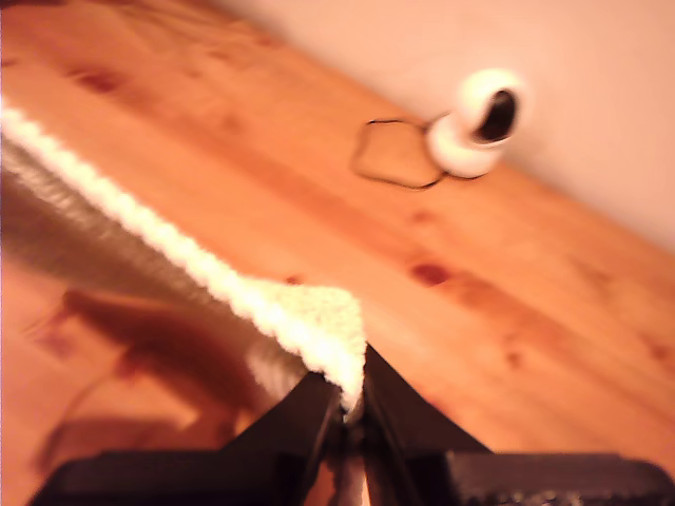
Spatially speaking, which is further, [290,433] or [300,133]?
[300,133]

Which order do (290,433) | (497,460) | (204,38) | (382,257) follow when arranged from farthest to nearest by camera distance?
(204,38) > (382,257) > (290,433) > (497,460)

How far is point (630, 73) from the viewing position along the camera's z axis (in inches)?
19.85

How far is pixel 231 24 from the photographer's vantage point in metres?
0.658

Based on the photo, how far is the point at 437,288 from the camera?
1.598ft

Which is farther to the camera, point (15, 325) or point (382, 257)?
point (382, 257)

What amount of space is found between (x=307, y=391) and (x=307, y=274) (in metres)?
0.362

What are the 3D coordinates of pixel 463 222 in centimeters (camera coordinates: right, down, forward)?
(13.7, -3.4, 54.7)

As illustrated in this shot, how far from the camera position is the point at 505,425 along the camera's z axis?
423 mm

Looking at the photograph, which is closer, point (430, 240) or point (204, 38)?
point (430, 240)

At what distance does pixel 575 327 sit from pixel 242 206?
0.366 meters

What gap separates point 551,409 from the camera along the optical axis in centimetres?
44.2

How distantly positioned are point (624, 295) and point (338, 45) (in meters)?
0.470

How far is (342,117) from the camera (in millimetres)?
602

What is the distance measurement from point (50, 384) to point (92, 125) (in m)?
0.276

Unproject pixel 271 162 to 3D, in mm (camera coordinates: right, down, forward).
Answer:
(-80, -100, 532)

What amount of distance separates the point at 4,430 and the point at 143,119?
33.1cm

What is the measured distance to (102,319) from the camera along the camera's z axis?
0.396 meters

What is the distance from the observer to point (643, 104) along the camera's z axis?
0.520 meters

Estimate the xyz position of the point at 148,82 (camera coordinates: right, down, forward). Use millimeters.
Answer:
(-227, -198, 560)

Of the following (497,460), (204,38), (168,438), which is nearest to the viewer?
(497,460)

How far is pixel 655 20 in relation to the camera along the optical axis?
461 millimetres

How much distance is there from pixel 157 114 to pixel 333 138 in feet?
0.654
